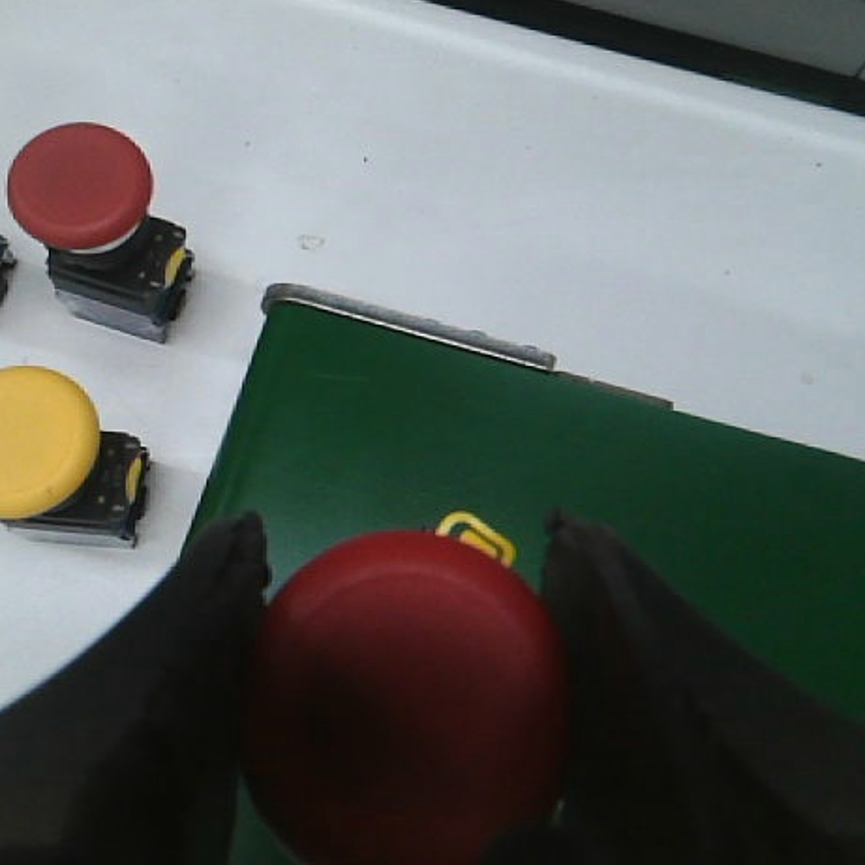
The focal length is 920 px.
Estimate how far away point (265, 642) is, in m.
0.11
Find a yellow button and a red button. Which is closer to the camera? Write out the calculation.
Yellow button: pixel (19, 434), depth ≈ 22.3 cm
Red button: pixel (81, 181), depth ≈ 24.8 cm
Comparison: 22.3 < 24.8
Answer: yellow button
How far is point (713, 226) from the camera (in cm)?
34.2
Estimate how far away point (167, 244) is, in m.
0.28
